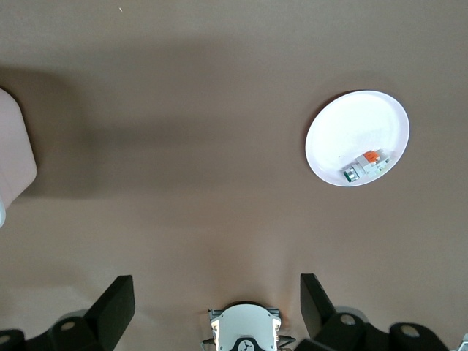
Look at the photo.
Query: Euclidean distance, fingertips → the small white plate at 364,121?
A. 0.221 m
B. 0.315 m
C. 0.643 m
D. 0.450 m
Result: D
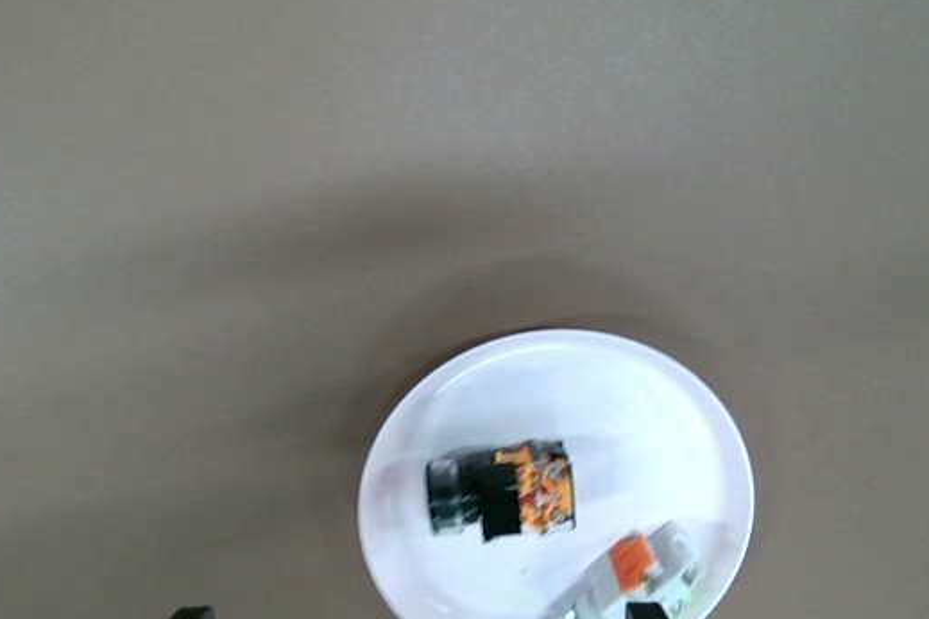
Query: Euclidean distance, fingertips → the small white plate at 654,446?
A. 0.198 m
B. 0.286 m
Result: A
